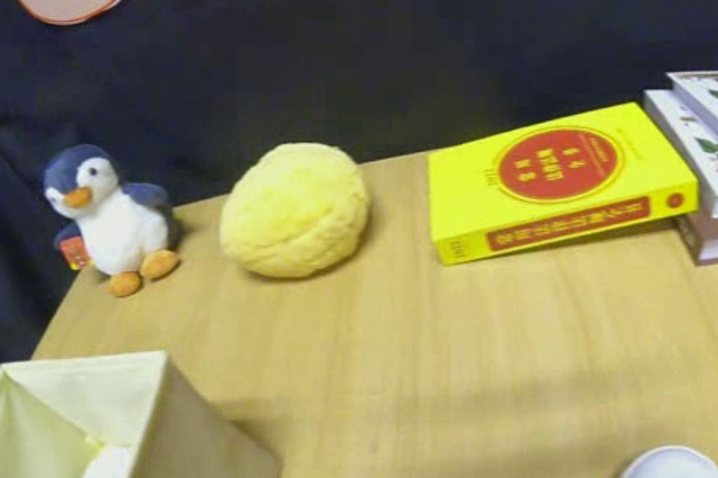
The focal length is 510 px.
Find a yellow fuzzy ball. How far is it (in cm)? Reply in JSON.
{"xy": [293, 212], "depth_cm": 49.0}
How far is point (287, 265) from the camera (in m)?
0.53
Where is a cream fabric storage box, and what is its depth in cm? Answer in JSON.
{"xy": [22, 455], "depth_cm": 35.8}
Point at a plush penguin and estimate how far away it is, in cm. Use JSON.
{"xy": [112, 217], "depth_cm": 61.4}
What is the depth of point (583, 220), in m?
0.42
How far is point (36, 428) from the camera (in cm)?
37.2
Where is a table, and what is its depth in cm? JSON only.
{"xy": [502, 376], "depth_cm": 38.8}
